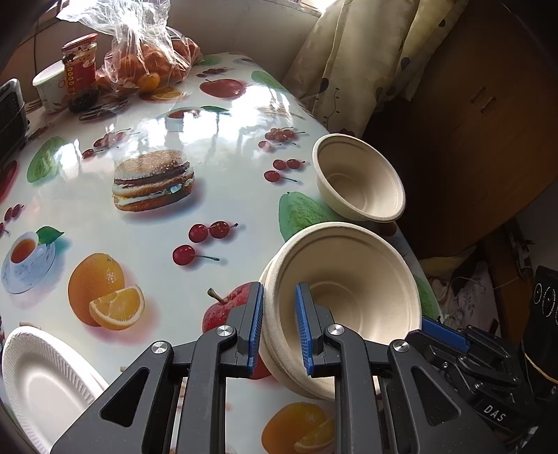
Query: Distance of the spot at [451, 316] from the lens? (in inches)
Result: 27.0 in
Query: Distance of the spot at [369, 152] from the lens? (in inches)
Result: 10.3 in
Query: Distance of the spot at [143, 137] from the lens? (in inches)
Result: 8.5 in
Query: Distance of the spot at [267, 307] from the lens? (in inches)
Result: 4.5 in
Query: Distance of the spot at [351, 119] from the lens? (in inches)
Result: 18.3 in
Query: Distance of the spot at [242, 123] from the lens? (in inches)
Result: 11.2 in
